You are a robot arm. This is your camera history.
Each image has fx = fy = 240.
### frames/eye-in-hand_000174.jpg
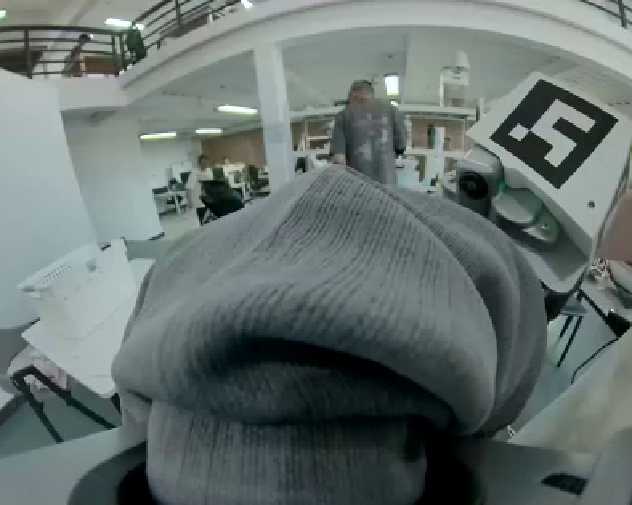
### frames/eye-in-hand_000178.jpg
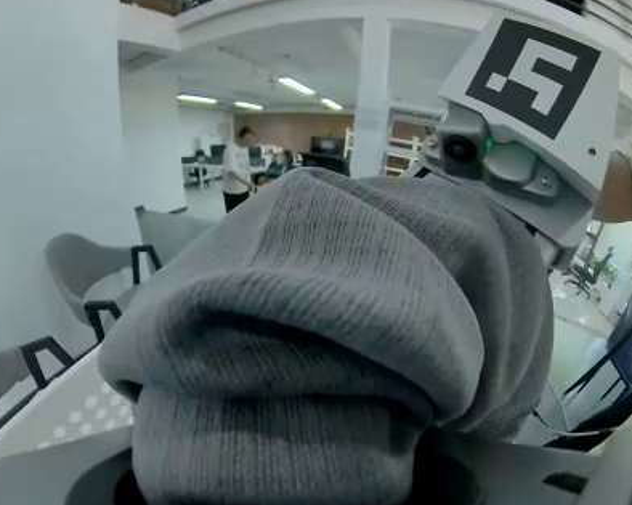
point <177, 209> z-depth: 4.65 m
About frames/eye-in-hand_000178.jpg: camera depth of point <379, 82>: 2.01 m
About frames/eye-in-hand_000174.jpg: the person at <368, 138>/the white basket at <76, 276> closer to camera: The white basket
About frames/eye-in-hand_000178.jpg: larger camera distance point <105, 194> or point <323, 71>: Point <323, 71>
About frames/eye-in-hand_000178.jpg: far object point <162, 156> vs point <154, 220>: Point <162, 156>
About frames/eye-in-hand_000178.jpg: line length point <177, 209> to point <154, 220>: 1.30 m
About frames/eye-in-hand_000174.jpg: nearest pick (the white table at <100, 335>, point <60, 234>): The white table at <100, 335>
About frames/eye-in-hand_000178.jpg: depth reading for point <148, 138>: 3.66 m
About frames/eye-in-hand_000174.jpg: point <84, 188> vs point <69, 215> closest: Point <69, 215>
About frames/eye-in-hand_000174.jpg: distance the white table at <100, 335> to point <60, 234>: 1.44 m
